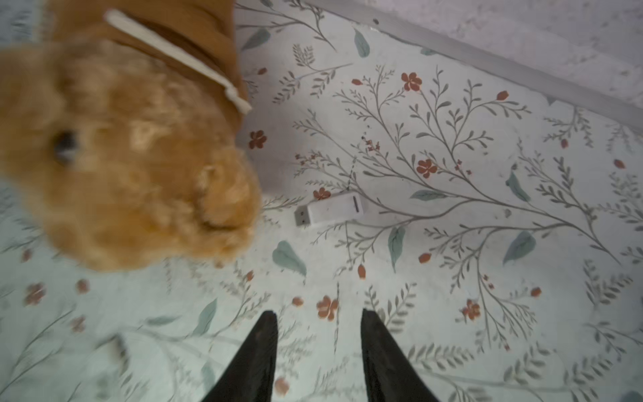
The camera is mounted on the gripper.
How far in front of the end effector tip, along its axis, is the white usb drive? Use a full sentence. The forward distance from the fingertips along the gripper's axis to the white usb drive is 9.4 cm.
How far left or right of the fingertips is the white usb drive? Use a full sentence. The lateral move that lines the hand up with the white usb drive is 0.6 cm to the right.
